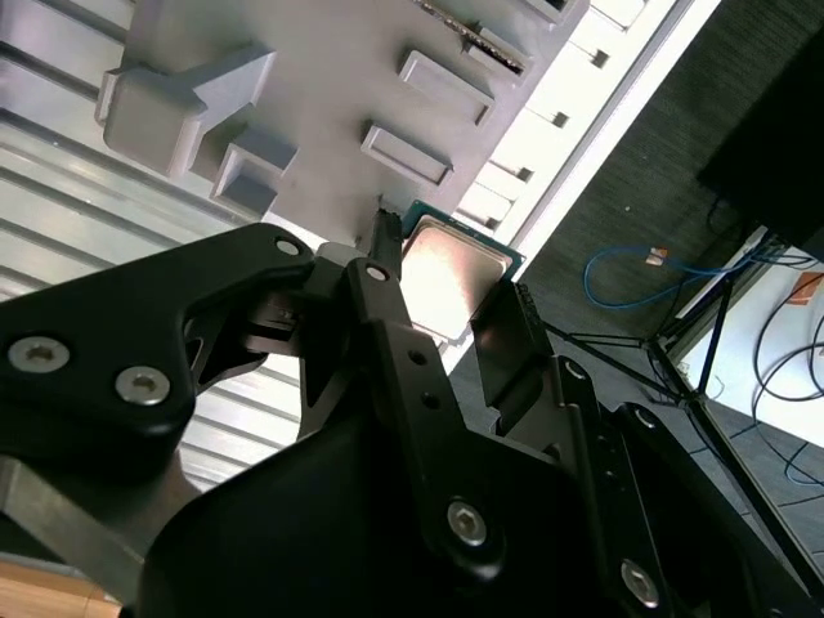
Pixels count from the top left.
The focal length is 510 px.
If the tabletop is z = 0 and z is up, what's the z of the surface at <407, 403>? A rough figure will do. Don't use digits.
twenty-seven centimetres

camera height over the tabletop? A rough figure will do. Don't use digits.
thirty-two centimetres

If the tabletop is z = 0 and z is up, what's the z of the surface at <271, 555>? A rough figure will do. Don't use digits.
twenty-nine centimetres

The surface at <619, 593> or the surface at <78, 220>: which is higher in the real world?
the surface at <619, 593>

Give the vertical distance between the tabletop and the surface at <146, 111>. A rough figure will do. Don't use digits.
fourteen centimetres

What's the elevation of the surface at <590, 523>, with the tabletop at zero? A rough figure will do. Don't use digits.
twenty-eight centimetres

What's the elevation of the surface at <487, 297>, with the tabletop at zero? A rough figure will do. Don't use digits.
nineteen centimetres

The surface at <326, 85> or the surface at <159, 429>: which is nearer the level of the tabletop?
the surface at <326, 85>

